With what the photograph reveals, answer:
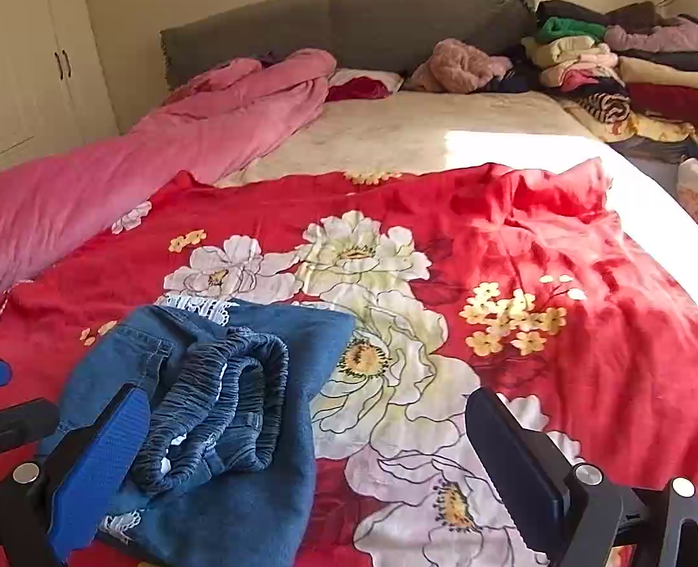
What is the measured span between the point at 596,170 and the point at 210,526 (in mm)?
535

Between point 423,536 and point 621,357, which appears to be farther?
point 621,357

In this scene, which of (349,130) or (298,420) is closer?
(298,420)

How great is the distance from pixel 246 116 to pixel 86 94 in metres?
2.21

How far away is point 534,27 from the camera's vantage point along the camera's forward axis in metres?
1.50

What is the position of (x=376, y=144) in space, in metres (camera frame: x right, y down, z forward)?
(0.068, -0.320, 0.875)

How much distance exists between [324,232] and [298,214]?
5.1cm

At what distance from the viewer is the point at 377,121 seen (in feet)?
3.63

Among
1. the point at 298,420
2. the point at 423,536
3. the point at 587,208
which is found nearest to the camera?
the point at 423,536

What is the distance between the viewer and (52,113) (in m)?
1.88

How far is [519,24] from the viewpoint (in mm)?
1517

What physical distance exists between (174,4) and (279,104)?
1.72 m

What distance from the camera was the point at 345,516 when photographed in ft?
0.62

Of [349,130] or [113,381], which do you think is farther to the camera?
[349,130]

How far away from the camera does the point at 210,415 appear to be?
0.21 metres

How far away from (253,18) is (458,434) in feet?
7.55

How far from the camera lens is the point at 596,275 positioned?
327 mm

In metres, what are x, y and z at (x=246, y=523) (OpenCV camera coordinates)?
(-0.050, 0.125, 0.173)

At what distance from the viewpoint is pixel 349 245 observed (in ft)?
1.44

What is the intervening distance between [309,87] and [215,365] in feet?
4.84

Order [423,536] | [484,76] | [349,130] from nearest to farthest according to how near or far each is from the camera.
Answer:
[423,536], [349,130], [484,76]

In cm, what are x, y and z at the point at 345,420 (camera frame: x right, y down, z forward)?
(-0.1, 9.0, 24.8)

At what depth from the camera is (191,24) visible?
1.87m
